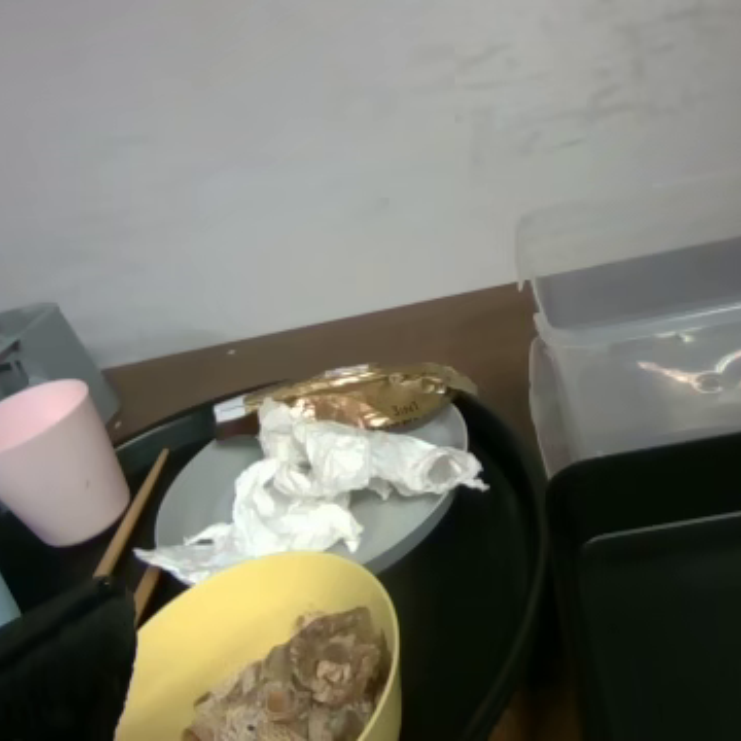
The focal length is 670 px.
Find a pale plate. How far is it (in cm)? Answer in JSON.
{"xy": [398, 521], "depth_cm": 36.3}
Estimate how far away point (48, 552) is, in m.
0.413
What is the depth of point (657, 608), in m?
0.284
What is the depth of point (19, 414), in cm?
42.0
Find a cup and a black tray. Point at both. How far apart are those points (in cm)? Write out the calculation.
Cup: pixel (31, 445), depth ≈ 37.2 cm
Black tray: pixel (698, 523), depth ≈ 31.9 cm
Offset in the image plane ≈ 35.5 cm
Depth offset = 37.2 - 31.9 = 5.3 cm
Straight-line distance = sqrt(offset in the image plane^2 + depth offset^2) = sqrt(35.5^2 + 5.3^2) = 35.9 cm
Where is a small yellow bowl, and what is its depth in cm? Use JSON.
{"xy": [215, 630], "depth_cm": 28.8}
